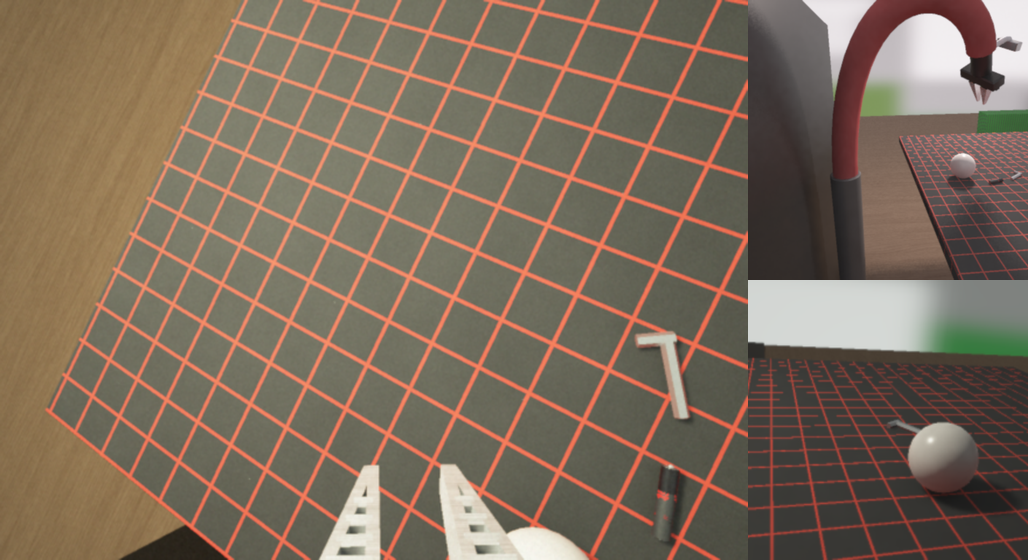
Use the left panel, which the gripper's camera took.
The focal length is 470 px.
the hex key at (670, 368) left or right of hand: right
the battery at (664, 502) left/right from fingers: right: 17.1 cm
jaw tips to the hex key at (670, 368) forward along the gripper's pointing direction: 14.8 cm
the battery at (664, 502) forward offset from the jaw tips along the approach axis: 10.9 cm
